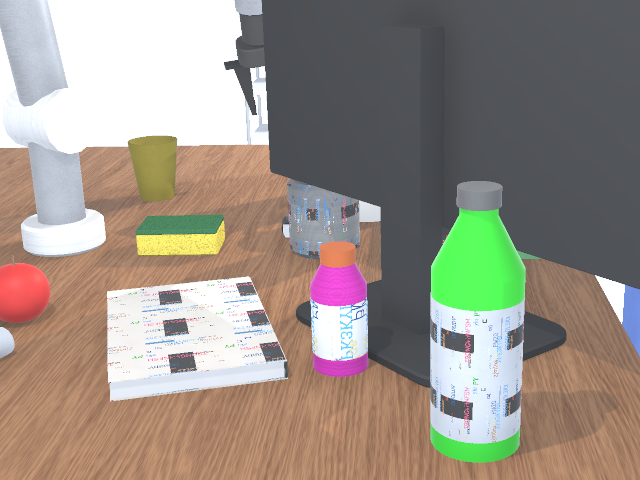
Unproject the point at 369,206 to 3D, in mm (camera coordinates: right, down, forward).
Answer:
(64, -43, 1212)

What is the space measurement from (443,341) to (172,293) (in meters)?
0.383

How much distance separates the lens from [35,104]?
42.50 inches

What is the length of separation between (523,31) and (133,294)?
1.534 ft

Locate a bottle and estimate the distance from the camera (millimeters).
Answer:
(339, 312), 770 millimeters

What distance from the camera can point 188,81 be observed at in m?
3.952

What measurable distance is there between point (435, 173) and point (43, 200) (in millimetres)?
535

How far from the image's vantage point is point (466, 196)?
0.616m

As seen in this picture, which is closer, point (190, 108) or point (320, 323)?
point (320, 323)

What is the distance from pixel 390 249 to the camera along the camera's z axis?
85.1 cm

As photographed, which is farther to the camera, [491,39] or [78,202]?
[78,202]

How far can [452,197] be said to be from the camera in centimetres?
80.8

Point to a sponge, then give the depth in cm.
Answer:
(180,235), 110.3 cm

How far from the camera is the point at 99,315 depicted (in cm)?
93.9

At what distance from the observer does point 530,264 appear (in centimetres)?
104.1

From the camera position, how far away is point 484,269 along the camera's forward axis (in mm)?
614

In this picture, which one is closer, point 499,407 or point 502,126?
point 499,407

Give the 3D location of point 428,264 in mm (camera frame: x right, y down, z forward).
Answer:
(96, 22, 826)

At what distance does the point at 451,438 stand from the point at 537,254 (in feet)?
0.568
